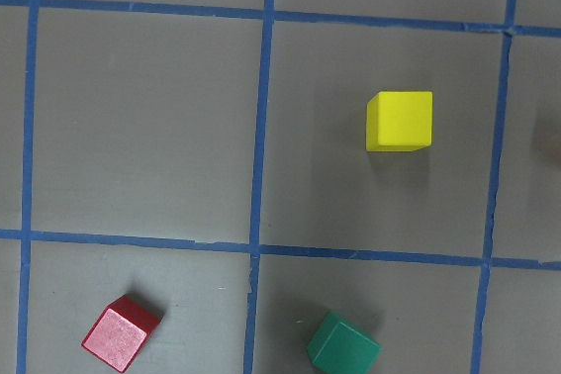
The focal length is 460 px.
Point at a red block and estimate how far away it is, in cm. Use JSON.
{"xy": [124, 327], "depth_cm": 43.0}
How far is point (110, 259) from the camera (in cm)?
47.9
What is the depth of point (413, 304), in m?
0.480
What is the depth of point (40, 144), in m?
0.472
